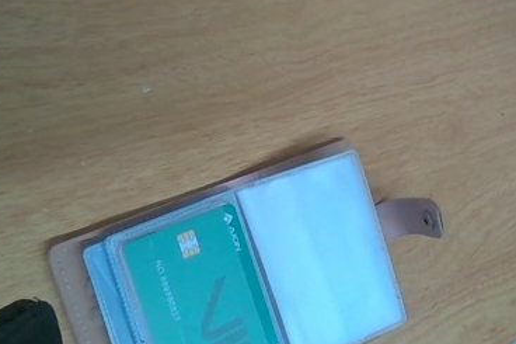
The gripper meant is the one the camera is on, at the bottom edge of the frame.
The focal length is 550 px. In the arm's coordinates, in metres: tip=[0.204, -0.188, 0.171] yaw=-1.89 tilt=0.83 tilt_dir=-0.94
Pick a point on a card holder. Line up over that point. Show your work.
Card holder: pixel (304, 214)
Where the gripper would land: (118, 281)
Gap right in the image ~ 0.086 m
Gap up in the image ~ 0.030 m
Image right, in the arm's axes = (cos(yaw), sin(yaw)) = (cos(-1.89), sin(-1.89)) = (-0.314, -0.949)
Image up, in the arm's axes = (-sin(yaw), cos(yaw)) = (0.949, -0.314)
Move = gap right * image right + gap up * image up = 0.086 * (-0.314, -0.949) + 0.030 * (0.949, -0.314) = (0.001, -0.091) m
Goal = tip + move = (0.204, -0.188) + (0.001, -0.091) = (0.205, -0.279) m
Distance to move = sqrt(0.001**2 + (-0.091)**2) = 0.091 m
Lined up already (within 0.02 m)? 0.091 >= 0.02, so no
